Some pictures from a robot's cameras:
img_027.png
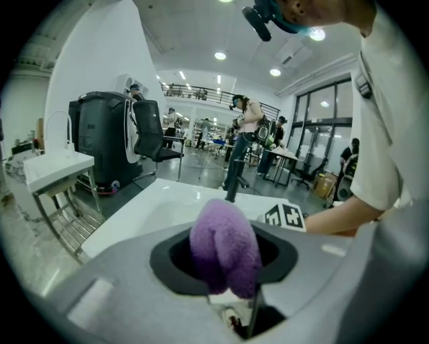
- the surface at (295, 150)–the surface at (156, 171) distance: 5.60 metres
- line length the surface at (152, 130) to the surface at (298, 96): 6.57 metres
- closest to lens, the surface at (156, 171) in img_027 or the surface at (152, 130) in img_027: the surface at (152, 130) in img_027
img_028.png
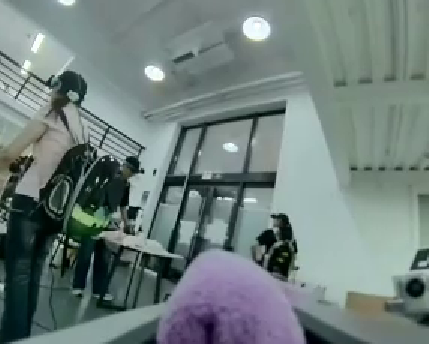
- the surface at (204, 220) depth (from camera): 4.94 metres
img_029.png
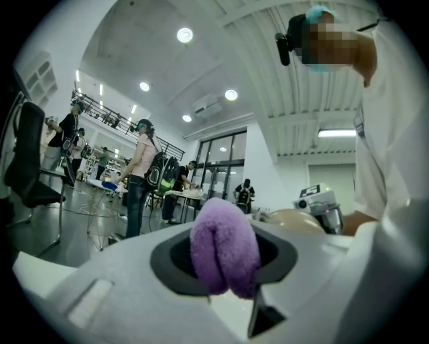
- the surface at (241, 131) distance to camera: 4.96 metres
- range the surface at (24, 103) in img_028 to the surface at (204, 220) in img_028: 4.79 metres
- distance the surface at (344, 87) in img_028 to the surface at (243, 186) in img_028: 3.10 metres
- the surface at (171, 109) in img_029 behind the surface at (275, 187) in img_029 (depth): 2.00 metres
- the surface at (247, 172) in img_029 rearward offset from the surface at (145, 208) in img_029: 1.16 metres
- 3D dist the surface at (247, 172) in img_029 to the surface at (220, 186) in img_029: 1.55 metres
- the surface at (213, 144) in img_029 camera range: 5.83 metres
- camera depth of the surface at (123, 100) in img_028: 5.98 metres
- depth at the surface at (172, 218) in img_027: 0.29 metres
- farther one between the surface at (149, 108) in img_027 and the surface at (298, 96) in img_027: the surface at (298, 96) in img_027
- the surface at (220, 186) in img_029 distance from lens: 4.73 metres
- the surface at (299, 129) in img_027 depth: 3.99 metres
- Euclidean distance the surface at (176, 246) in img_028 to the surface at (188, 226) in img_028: 0.58 metres
